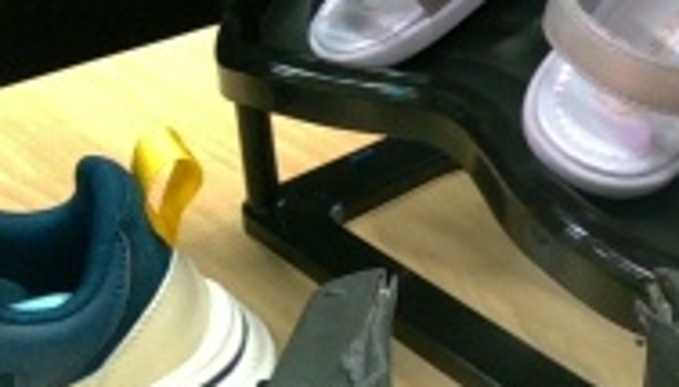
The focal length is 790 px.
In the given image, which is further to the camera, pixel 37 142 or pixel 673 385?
pixel 37 142

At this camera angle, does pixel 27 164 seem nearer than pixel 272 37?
No

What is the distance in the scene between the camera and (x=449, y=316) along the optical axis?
327mm

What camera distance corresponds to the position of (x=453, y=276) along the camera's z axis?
368 mm

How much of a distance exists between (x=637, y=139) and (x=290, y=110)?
13.7 cm

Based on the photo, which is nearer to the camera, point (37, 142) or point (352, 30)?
point (352, 30)

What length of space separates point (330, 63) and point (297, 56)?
0.014 m

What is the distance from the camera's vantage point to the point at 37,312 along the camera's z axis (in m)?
0.243

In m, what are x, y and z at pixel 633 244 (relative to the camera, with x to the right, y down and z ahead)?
(0.081, 0.013, 0.207)

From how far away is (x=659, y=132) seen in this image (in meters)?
0.221

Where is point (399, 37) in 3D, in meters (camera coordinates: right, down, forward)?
(0.023, -0.056, 0.295)

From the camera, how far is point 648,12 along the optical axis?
0.241 metres

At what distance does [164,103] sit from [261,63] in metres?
0.242

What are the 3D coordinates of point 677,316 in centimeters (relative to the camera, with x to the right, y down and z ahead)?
(4.2, 1.5, 9.2)

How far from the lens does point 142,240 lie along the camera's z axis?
0.831 feet

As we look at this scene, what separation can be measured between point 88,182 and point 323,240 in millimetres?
136

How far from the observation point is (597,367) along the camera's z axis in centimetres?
31.1

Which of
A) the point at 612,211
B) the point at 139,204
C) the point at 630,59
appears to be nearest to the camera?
the point at 630,59

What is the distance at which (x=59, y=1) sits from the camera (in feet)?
2.365

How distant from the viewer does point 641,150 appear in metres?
0.220

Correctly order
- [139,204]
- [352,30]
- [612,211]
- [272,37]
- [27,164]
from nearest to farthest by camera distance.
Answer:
1. [612,211]
2. [139,204]
3. [352,30]
4. [272,37]
5. [27,164]

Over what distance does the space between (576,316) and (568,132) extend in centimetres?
13.7

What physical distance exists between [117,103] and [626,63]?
0.418 m
